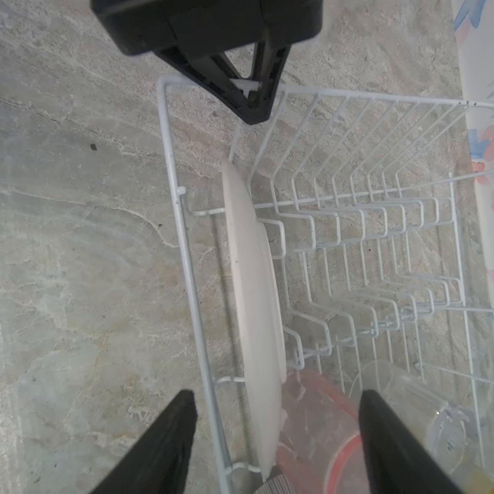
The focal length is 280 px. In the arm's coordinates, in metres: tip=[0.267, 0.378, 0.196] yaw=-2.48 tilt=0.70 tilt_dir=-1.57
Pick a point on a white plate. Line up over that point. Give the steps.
White plate: at (253, 309)
Going straight down, the gripper lands at: (183, 319)
Gap right in the picture ≈ 0.003 m
Gap up in the picture ≈ 0.027 m
Picture right, in the arm's axes = (cos(yaw), sin(yaw)) = (cos(-2.48), sin(-2.48)) = (-0.789, -0.614)
Picture up, in the arm's axes = (-sin(yaw), cos(yaw)) = (0.614, -0.789)
Move = gap right * picture right + gap up * picture up = 0.003 * (-0.789, -0.614) + 0.027 * (0.614, -0.789) = (0.014, -0.023) m
Target = tip + move = (0.267, 0.378) + (0.014, -0.023) = (0.281, 0.355) m
Length of the move = sqrt(0.014^2 + (-0.023)^2) = 0.027 m
Lined up already (within 0.02 m)? 0.027 >= 0.02, so no
